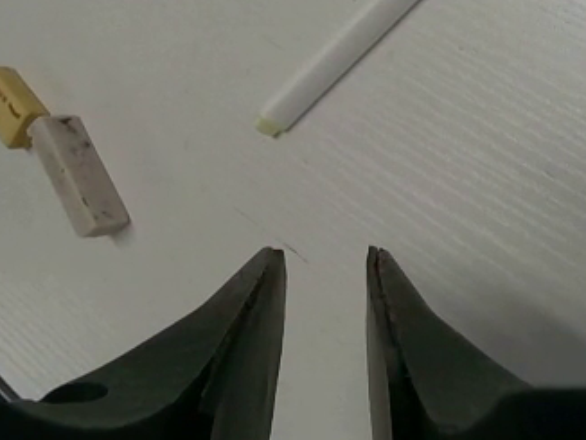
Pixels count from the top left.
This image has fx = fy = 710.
The white eraser near (x=79, y=175) and the spot at pixel (x=288, y=74) differ in depth, and the closer of them is the spot at pixel (x=288, y=74).
The spot at pixel (x=313, y=132) and the tan eraser near (x=9, y=101) differ in depth, and the closer of them is the spot at pixel (x=313, y=132).
The spot at pixel (x=572, y=297) and the spot at pixel (x=103, y=404) differ in depth, and the closer of them is the spot at pixel (x=103, y=404).
The spot at pixel (x=216, y=11) and the spot at pixel (x=559, y=200) differ in depth, and the closer of them is the spot at pixel (x=559, y=200).
